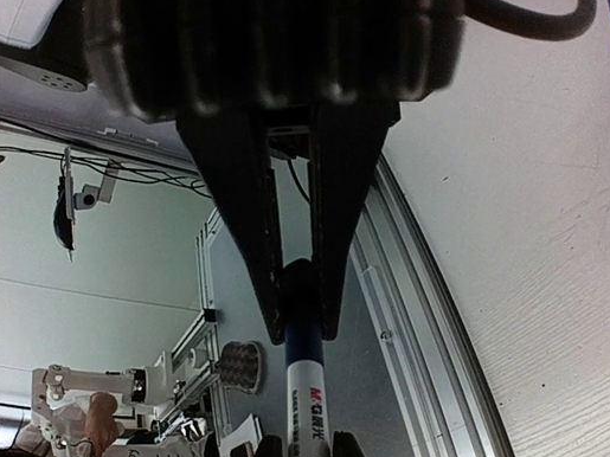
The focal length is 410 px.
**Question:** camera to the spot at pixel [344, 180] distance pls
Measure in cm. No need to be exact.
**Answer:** 11 cm.

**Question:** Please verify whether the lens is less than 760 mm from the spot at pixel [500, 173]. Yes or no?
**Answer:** Yes.

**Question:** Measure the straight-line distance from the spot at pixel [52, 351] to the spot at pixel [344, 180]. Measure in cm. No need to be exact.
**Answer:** 252 cm.

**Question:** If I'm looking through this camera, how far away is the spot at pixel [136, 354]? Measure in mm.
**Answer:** 2170 mm.

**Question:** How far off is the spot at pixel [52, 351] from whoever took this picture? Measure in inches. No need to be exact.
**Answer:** 79 in.

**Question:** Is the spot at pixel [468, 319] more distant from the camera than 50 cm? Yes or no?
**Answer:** No.

